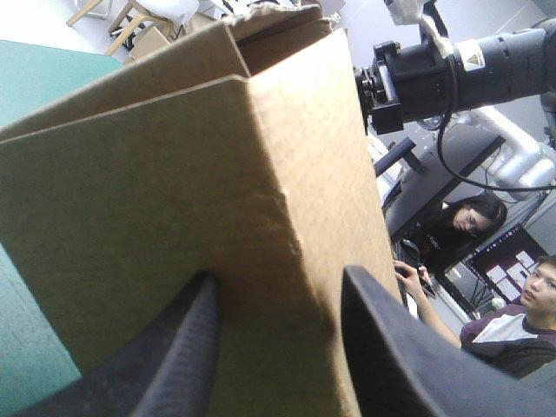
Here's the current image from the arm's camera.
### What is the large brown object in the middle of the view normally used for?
It is normally used for storing, packing or shipping things.

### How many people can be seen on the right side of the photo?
Two people

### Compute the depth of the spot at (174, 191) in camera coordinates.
Maybe 107 mm.

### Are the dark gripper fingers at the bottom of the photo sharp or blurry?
Blurry and out of focus

